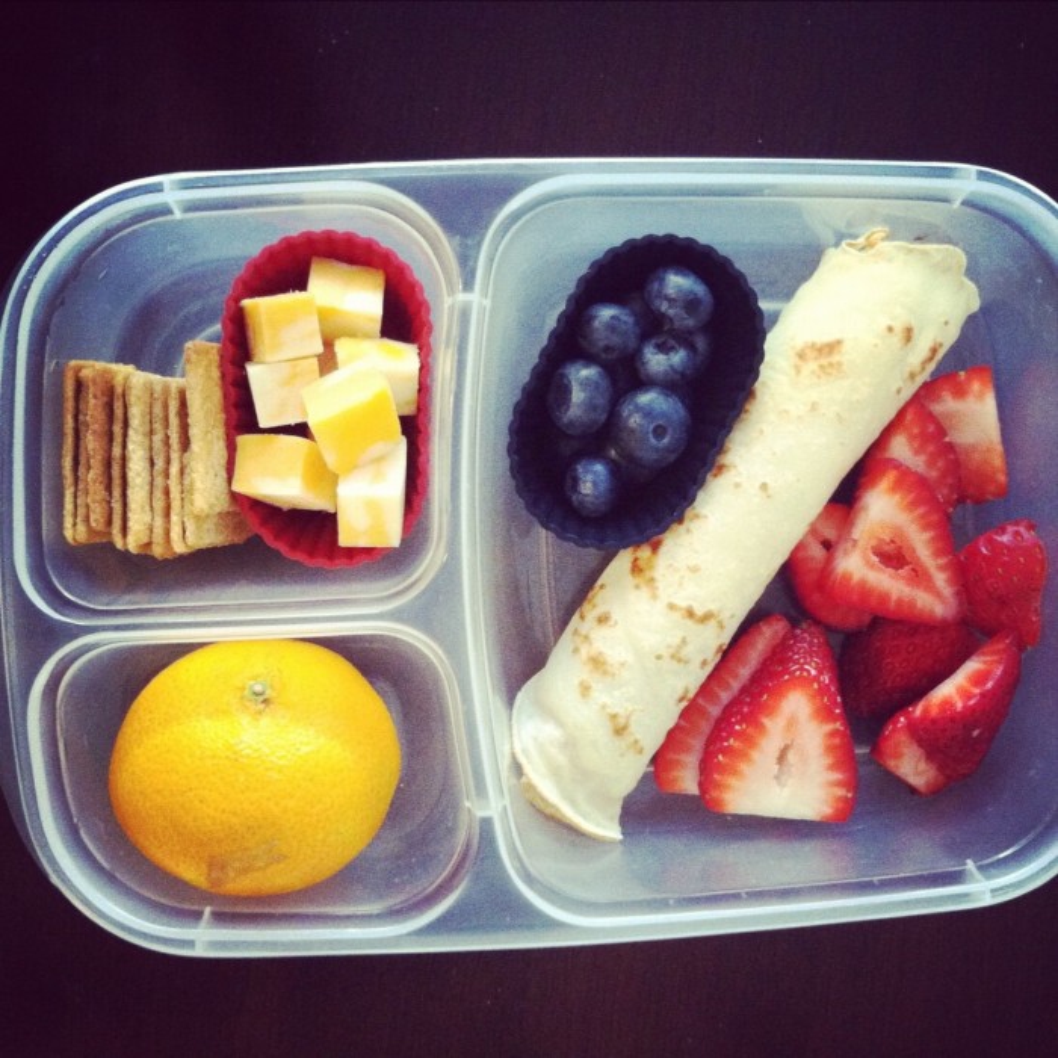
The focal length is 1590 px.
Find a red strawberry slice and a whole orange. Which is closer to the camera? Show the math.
Red strawberry slice: at (785, 739), depth ≈ 37.7 cm
Whole orange: at (254, 767), depth ≈ 34.0 cm
Depths: 34.0 < 37.7
Closer to the camera: whole orange
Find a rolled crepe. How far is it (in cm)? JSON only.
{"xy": [733, 522], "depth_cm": 36.2}
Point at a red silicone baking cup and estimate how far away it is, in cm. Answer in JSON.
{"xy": [239, 401], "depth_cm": 35.9}
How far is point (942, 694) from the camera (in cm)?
37.7
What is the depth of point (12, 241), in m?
0.388
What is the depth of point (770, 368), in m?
0.366
